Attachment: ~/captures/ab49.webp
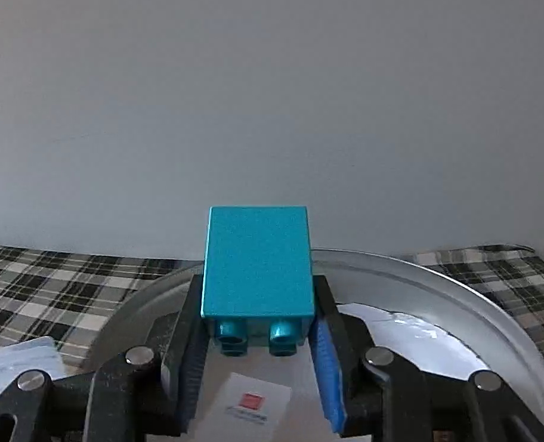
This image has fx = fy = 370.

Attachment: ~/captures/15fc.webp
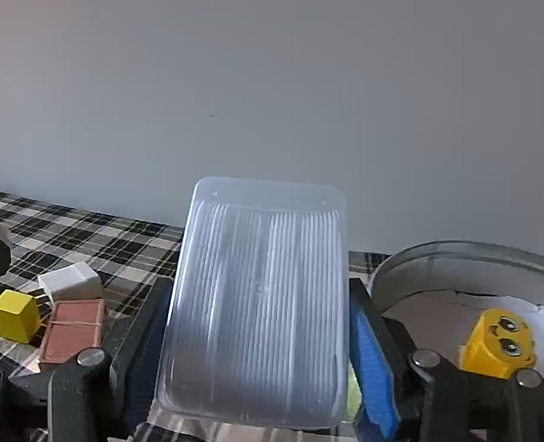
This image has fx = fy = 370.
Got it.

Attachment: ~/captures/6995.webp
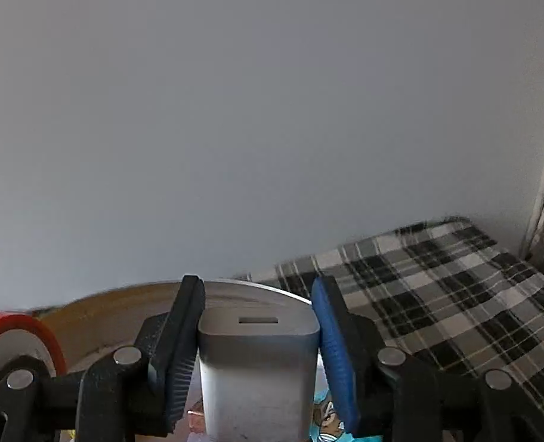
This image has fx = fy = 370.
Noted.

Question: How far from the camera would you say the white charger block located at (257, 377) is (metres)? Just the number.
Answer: 0.099

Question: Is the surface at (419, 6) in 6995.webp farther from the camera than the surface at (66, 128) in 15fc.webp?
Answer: Nope.

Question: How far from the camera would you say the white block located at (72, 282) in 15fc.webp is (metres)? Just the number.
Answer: 0.263

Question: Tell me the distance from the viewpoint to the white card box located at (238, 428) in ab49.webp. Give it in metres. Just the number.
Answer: 0.176

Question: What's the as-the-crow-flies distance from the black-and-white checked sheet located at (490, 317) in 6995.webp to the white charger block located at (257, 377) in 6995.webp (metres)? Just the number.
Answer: 0.252

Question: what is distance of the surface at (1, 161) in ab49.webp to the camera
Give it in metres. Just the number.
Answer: 0.362

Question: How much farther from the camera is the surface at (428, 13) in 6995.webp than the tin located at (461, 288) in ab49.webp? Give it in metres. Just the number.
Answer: 0.052

